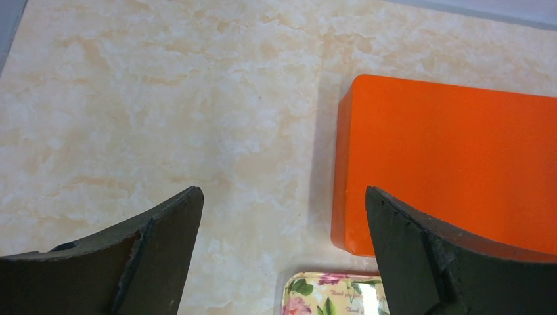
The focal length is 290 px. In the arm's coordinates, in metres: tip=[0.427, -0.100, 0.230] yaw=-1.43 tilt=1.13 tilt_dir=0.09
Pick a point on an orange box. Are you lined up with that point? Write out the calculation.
Orange box: at (451, 144)
Going straight down, the gripper lands at: (266, 216)
Error right in the picture: about 0.201 m
Error up in the picture: about 0.074 m
Picture right, in the arm's axes = (cos(yaw), sin(yaw)) = (cos(-1.43), sin(-1.43)) = (0.140, -0.990)
Picture up, in the arm's axes = (-sin(yaw), cos(yaw)) = (0.990, 0.140)
Move = error right * picture right + error up * picture up = 0.201 * (0.140, -0.990) + 0.074 * (0.990, 0.140) = (0.101, -0.189) m
New position = tip + move = (0.427, -0.100) + (0.101, -0.189) = (0.528, -0.289) m
Distance to move = sqrt(0.101^2 + (-0.189)^2) = 0.214 m
Lined up (within 0.02 m)? 0.214 >= 0.02, so no
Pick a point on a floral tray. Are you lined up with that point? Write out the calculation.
Floral tray: at (320, 293)
Going straight down, the gripper lands at: (266, 216)
Error right in the picture: about 0.064 m
Error up in the picture: about -0.089 m
Picture right, in the arm's axes = (cos(yaw), sin(yaw)) = (cos(-1.43), sin(-1.43)) = (0.140, -0.990)
Picture up, in the arm's axes = (-sin(yaw), cos(yaw)) = (0.990, 0.140)
Move = error right * picture right + error up * picture up = 0.064 * (0.140, -0.990) + (-0.089) * (0.990, 0.140) = (-0.079, -0.076) m
New position = tip + move = (0.427, -0.100) + (-0.079, -0.076) = (0.348, -0.176) m
Distance to move = sqrt((-0.079)^2 + (-0.076)^2) = 0.110 m
Lined up (within 0.02 m)? 0.110 >= 0.02, so no
